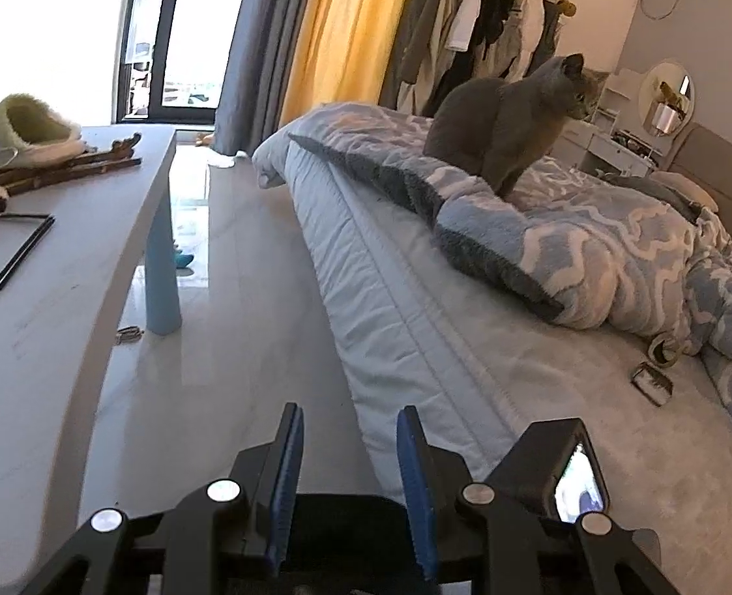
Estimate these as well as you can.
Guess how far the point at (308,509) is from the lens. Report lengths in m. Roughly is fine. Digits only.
0.37
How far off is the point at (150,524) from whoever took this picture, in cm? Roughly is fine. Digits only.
7
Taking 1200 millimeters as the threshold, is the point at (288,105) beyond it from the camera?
yes
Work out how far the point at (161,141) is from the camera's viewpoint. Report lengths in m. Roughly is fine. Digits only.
0.55
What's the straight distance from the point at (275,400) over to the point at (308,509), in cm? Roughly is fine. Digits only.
43
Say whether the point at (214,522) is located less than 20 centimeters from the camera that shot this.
yes
